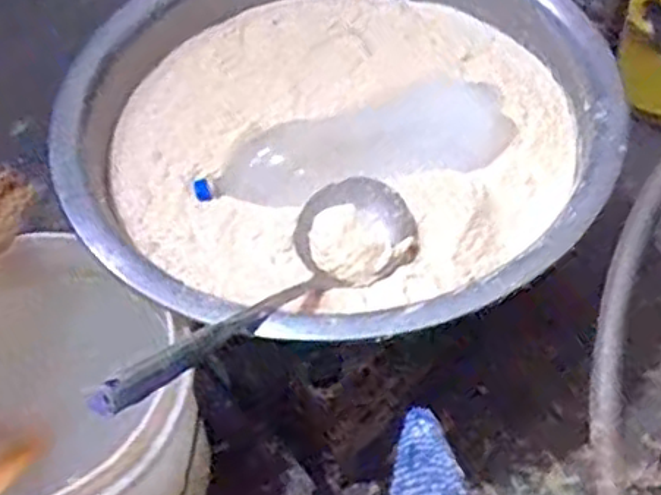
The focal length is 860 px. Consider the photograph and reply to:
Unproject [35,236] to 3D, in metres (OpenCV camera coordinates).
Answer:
(-0.261, -0.010, 0.776)

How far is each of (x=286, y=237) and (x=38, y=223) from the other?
22.0 cm

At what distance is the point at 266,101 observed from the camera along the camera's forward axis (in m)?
0.896

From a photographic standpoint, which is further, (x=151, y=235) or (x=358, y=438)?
(x=358, y=438)

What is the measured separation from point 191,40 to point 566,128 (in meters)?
0.435

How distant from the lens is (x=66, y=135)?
827 millimetres

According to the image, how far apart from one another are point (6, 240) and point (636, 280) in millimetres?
517

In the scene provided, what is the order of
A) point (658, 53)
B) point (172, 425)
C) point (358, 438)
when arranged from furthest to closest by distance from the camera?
point (658, 53)
point (358, 438)
point (172, 425)

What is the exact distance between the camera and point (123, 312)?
2.543 ft

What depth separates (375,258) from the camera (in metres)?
0.786

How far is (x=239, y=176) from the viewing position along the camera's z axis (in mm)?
838

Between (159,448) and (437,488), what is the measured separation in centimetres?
23.1

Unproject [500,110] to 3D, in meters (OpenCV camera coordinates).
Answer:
(0.177, -0.143, 0.881)

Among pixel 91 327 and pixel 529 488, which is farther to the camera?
pixel 529 488

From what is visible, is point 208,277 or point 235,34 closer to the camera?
point 208,277

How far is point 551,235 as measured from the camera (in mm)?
731

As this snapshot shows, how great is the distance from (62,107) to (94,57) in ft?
0.367

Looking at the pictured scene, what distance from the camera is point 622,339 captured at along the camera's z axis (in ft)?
1.723

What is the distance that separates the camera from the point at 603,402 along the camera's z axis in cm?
50.3

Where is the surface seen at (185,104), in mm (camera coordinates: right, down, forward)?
(-153, -151, 910)

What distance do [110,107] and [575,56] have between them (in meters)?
0.467

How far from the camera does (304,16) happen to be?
97.6 centimetres

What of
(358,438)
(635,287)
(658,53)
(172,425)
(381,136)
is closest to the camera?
(635,287)
